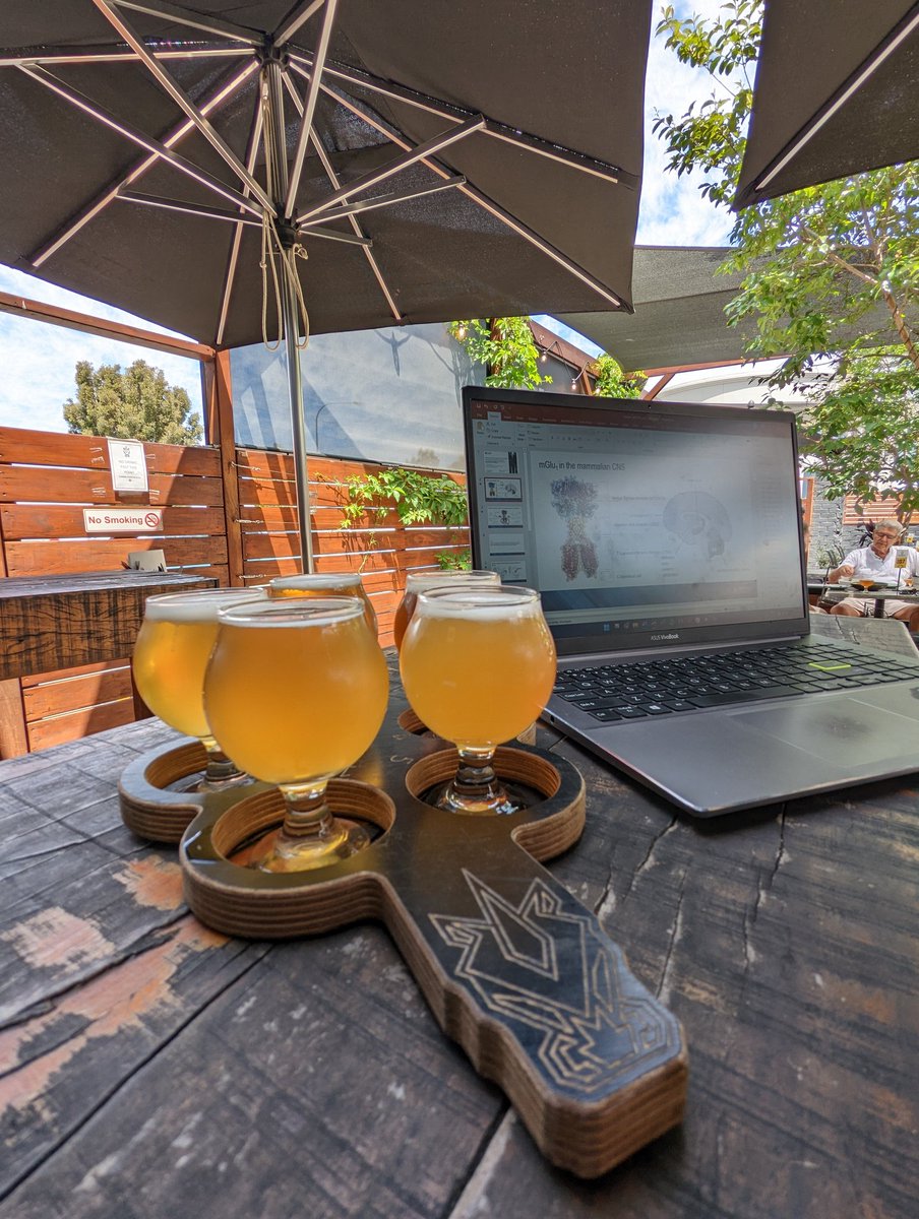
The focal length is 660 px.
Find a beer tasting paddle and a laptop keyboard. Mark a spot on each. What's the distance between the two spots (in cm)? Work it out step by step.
Beer tasting paddle: pixel (468, 937), depth ≈ 26.2 cm
Laptop keyboard: pixel (718, 681), depth ≈ 50.4 cm
Offset across the image ≈ 20.8 cm
Depth offset = 50.4 - 26.2 = 24.2 cm
Straight-line distance = √(offset across the image² + depth offset²) = √(20.8² + 24.2²) = 31.9 cm
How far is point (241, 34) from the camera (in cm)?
73.6
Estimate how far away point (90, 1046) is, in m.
0.247
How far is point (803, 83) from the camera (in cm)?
70.4
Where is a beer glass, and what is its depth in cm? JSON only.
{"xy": [299, 712], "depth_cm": 30.0}
